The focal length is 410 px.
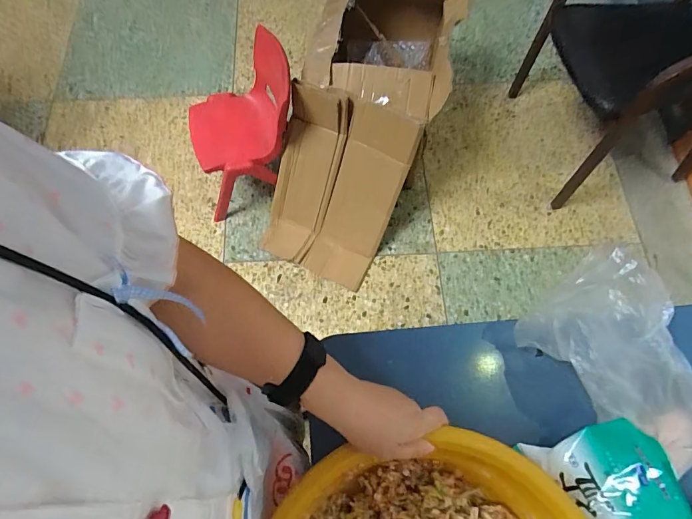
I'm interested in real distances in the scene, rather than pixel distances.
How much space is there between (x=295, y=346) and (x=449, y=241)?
115.9 cm

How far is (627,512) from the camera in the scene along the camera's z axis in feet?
1.505

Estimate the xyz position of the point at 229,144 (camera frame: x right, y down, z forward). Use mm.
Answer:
(-360, -356, 1283)

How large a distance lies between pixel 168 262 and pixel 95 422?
0.434 feet

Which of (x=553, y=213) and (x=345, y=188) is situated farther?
(x=553, y=213)

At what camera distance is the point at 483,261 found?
1.424 meters

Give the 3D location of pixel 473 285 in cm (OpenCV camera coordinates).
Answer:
(42.3, 8.7, 137.4)

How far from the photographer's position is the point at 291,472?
0.494 meters

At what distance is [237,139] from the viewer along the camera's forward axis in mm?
1291

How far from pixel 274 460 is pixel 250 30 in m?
1.693

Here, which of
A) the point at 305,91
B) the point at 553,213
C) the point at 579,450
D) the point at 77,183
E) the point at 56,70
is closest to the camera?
the point at 77,183

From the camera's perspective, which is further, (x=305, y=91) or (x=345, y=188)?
(x=345, y=188)

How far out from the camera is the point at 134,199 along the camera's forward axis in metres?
0.292

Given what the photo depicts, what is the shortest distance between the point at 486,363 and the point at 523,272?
902 millimetres

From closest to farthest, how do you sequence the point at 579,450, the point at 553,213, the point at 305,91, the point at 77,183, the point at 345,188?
the point at 77,183
the point at 579,450
the point at 305,91
the point at 345,188
the point at 553,213

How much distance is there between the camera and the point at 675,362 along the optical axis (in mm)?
458

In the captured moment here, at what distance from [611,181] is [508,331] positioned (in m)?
1.277

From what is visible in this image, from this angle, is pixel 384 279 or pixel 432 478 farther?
pixel 384 279

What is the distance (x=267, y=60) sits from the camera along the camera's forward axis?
46.22 inches

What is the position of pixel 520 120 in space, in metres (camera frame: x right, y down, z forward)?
(0.683, -0.545, 1.620)

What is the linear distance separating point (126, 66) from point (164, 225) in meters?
1.741

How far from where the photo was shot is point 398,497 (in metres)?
0.485

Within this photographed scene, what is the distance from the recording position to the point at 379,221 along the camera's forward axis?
1.334 metres
